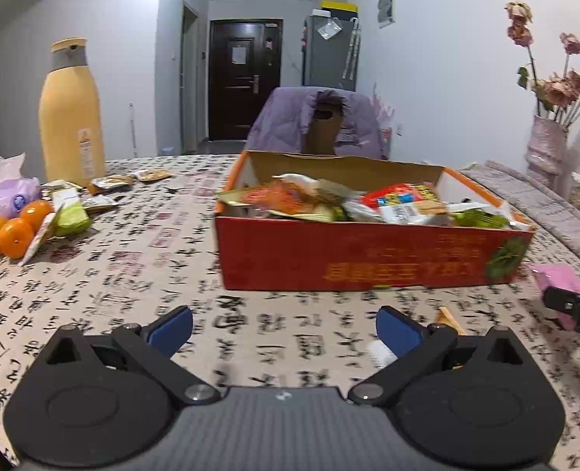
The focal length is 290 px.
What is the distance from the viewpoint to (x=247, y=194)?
0.242m

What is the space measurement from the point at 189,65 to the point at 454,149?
3.544m

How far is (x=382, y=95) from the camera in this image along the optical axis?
2.078 meters

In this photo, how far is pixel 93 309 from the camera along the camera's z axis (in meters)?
0.198

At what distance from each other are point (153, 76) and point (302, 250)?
8.883ft

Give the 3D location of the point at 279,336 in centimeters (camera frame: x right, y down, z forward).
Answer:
(-0.8, 7.3, 19.9)

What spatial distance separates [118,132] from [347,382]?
2.946 metres

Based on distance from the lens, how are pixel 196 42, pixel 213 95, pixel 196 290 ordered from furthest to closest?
pixel 213 95
pixel 196 42
pixel 196 290

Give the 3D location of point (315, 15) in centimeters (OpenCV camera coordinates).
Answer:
(27.2, -228.4, 234.0)

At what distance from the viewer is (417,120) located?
156.1 cm

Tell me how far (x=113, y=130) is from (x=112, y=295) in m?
2.809

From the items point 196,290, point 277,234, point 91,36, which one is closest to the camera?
point 277,234

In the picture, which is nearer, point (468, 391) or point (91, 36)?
point (468, 391)

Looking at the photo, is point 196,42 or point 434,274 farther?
point 196,42

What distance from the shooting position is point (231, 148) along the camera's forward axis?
4.010 metres

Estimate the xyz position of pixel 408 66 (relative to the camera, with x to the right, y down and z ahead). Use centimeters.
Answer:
(79.7, -112.6, 156.4)

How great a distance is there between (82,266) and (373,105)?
8.283 feet

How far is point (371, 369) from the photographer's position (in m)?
0.174

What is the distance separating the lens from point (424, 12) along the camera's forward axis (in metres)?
1.219

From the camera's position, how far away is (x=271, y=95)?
45.31 inches

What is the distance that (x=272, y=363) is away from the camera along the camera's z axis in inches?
6.98

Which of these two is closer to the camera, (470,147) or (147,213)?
(147,213)

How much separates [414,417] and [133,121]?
9.597ft
